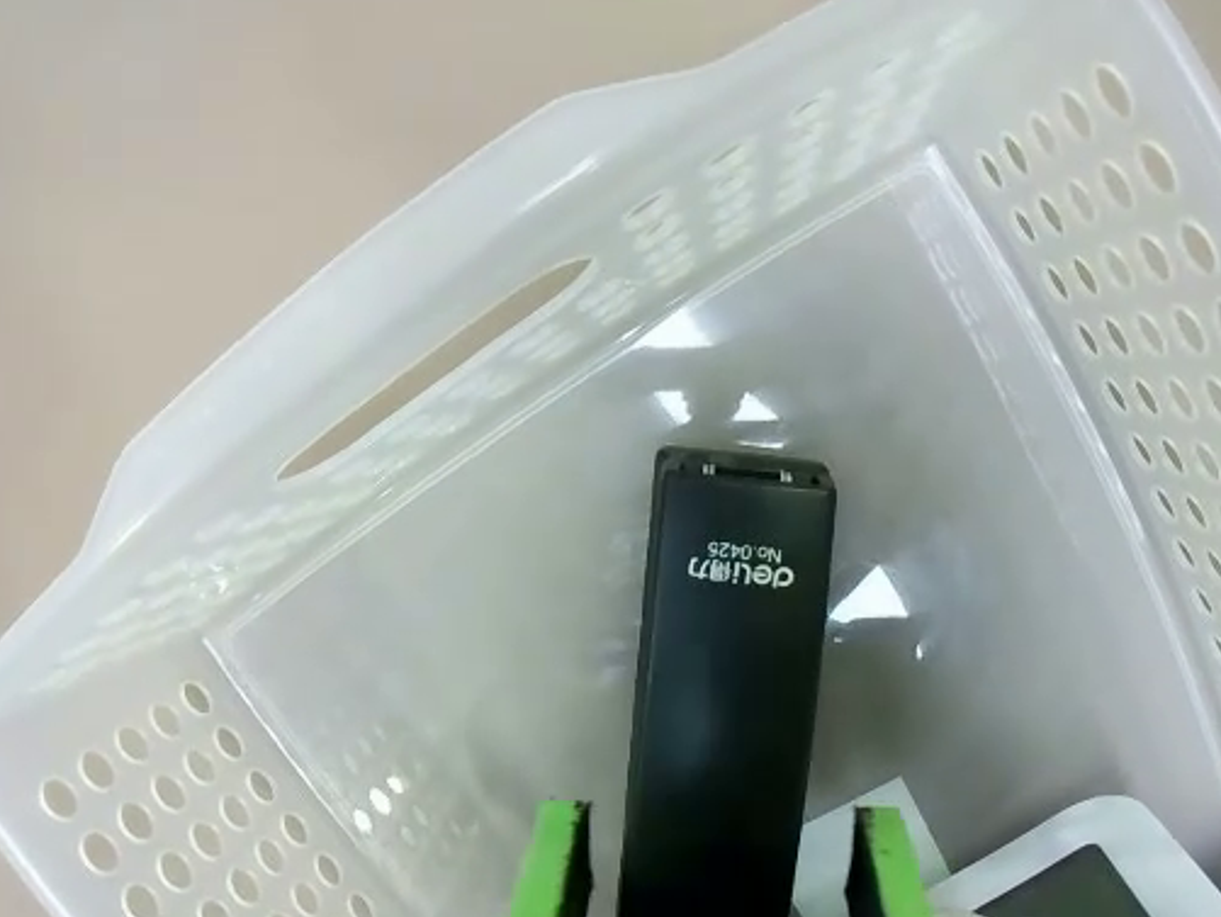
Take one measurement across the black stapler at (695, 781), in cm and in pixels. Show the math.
Real span ≈ 3.0 cm
Opposite edges: (629, 775), (806, 791)
Apparent span = √((806 - 629)² + (791 - 775)²) = 178 px
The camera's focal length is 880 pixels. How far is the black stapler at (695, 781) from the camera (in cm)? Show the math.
Depth = focal length × real span / apparent span = 880 × 3.0 / 178 = 14.8 cm
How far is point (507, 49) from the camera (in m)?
0.15
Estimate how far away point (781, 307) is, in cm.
16.2
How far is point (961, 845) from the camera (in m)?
0.19
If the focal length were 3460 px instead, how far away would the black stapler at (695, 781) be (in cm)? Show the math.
Depth = focal length × real span / apparent span = 3460 × 3.0 / 178 = 58.3 cm
